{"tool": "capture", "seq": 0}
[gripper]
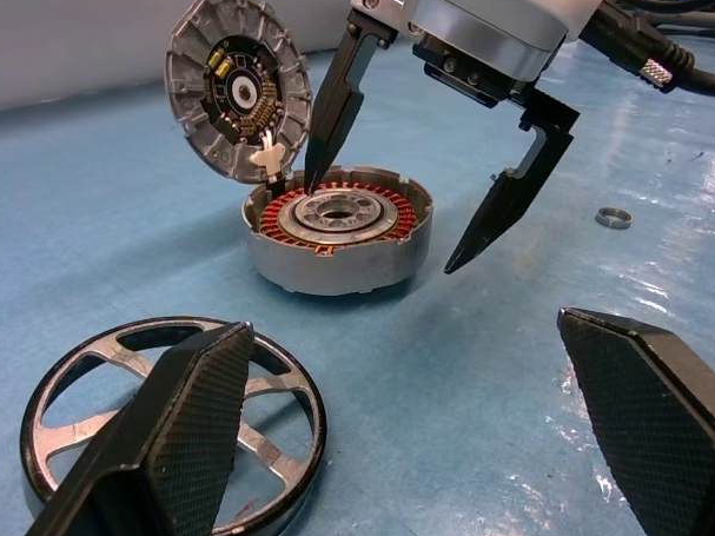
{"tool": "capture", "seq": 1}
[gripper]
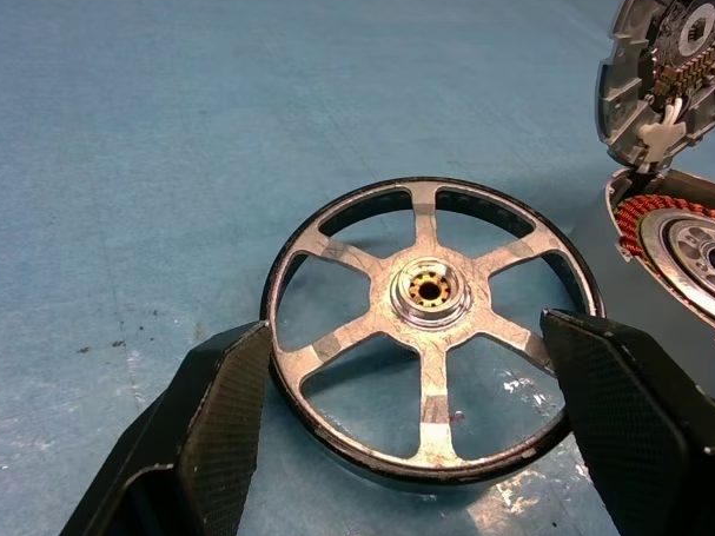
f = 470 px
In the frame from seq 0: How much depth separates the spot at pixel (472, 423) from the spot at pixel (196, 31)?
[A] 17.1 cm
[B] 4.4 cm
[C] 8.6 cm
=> B
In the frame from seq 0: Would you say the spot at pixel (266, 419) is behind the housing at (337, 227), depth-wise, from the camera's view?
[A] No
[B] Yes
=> A
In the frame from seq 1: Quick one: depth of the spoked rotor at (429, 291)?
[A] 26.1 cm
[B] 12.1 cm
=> B
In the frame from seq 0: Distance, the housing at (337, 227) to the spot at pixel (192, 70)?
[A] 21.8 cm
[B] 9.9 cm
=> B
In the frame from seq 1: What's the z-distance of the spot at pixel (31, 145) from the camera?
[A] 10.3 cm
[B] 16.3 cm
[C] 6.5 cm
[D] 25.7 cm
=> B
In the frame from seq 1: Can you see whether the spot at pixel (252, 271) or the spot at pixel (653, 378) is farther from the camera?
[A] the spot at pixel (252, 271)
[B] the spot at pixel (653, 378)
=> A
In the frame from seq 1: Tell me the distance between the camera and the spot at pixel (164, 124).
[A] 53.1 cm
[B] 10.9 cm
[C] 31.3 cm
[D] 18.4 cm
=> D
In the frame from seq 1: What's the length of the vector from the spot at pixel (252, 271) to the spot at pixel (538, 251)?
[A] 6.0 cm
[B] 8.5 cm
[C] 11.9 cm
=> B
